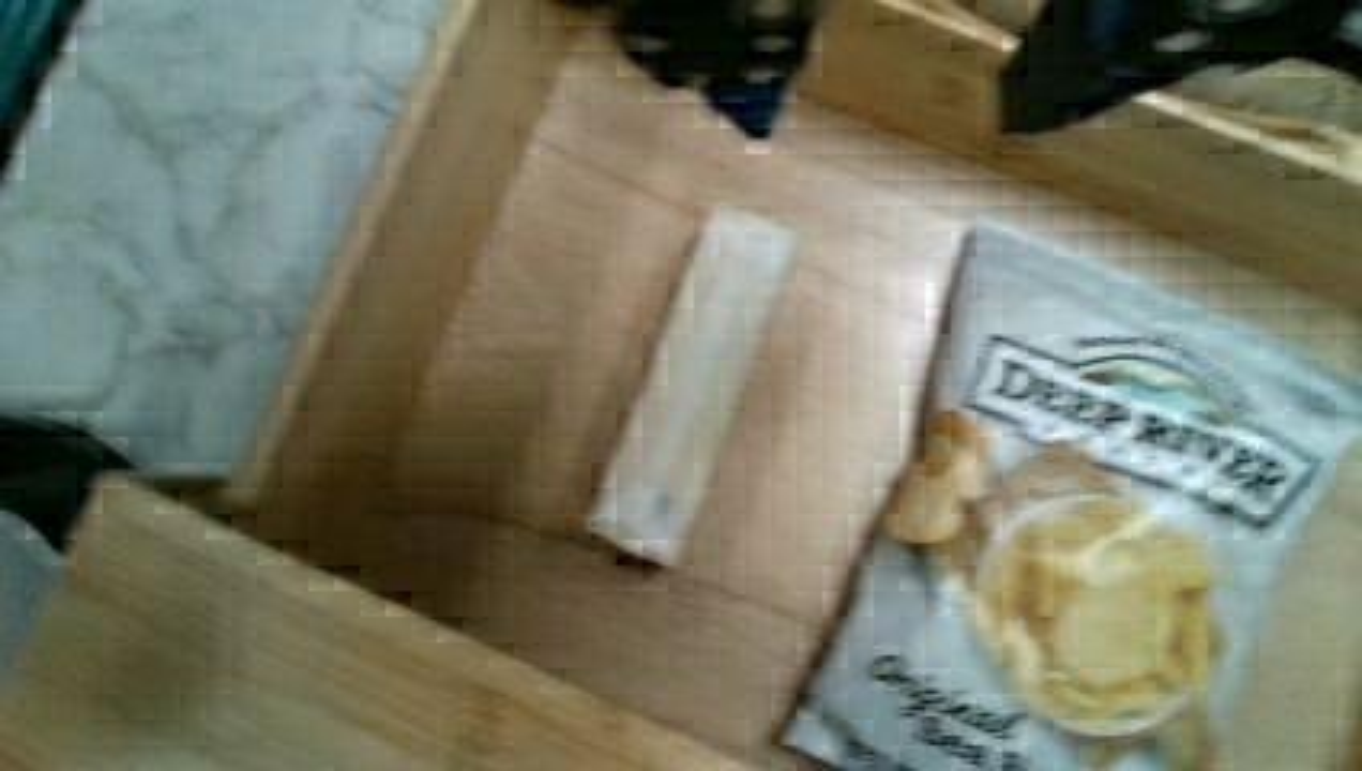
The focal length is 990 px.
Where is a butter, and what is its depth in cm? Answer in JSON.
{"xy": [695, 387], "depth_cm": 31.9}
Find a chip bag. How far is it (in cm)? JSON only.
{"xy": [1093, 528], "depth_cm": 29.6}
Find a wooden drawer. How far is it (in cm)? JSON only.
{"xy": [480, 322], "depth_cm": 35.8}
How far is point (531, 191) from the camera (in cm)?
36.3
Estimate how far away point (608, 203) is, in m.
0.361
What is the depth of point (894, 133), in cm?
35.6
